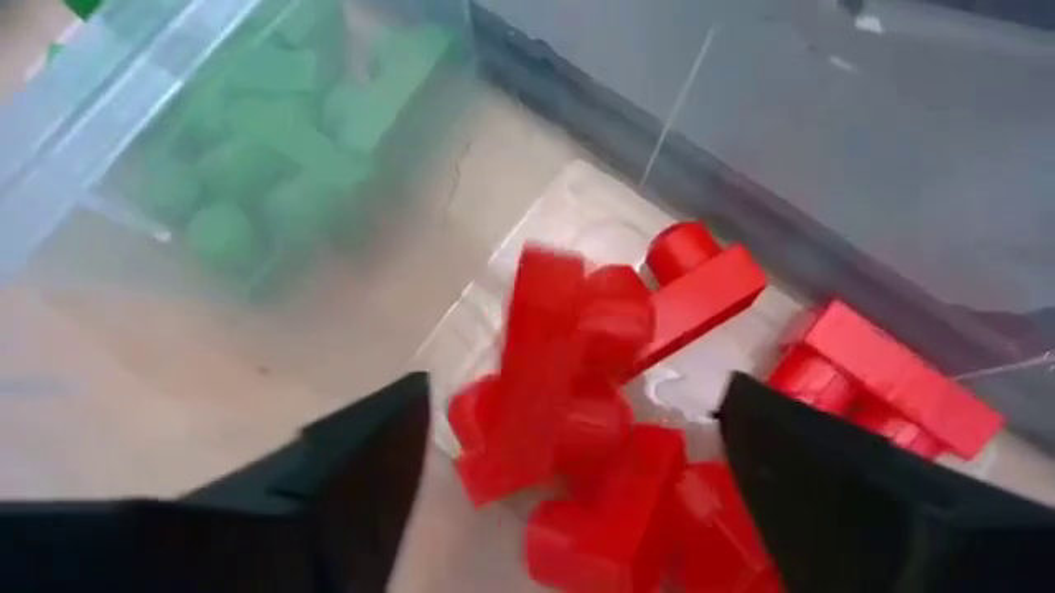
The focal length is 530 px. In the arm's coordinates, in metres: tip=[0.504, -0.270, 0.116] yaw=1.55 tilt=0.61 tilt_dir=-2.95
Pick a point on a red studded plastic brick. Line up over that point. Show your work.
Red studded plastic brick: at (553, 371)
Spot straight below the gripper: (584, 393)
Offset right in the picture ≈ -0.007 m
Offset up in the picture ≈ 0.005 m
Picture right, in the arm's axes = (cos(yaw), sin(yaw)) = (cos(1.55), sin(1.55)) = (0.021, 1.000)
Picture up, in the arm's axes = (-sin(yaw), cos(yaw)) = (-1.000, 0.021)
Move = offset right × picture right + offset up × picture up = -0.007 × (0.021, 1.000) + 0.005 × (-1.000, 0.021) = (-0.005, -0.007) m
Target = tip + move = (0.504, -0.270) + (-0.005, -0.007) = (0.499, -0.277) m
Length of the move = √((-0.005)² + (-0.007)²) = 0.009 m
Lined up before the move (within 0.02 m)? 0.009 < 0.02, so yes
